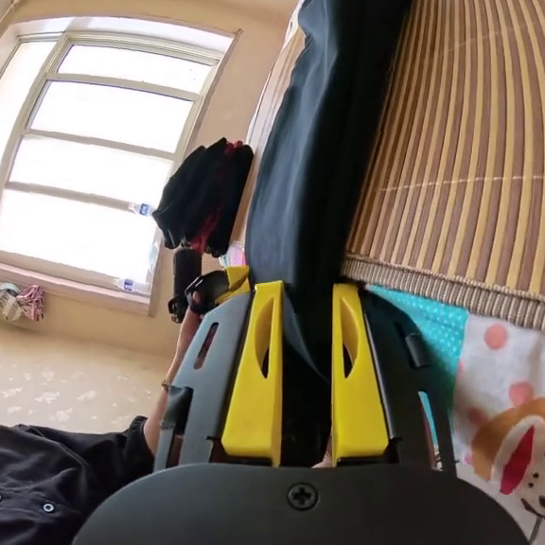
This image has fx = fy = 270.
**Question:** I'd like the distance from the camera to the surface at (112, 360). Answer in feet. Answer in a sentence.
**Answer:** It's 4.4 feet away.

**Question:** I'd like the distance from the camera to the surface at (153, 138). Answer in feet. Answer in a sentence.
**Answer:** It's 5.1 feet away.

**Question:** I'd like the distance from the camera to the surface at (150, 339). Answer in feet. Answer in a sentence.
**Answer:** It's 5.0 feet away.

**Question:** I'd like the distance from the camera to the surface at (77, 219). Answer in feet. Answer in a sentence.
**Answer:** It's 4.9 feet away.

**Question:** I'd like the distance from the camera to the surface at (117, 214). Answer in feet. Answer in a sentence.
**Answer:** It's 5.1 feet away.

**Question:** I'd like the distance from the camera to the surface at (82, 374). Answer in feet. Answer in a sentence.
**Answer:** It's 3.7 feet away.

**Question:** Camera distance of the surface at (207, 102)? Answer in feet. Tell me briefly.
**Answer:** About 4.7 feet.

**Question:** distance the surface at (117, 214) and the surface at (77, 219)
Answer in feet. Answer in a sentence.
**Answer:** It comes to 1.0 feet.

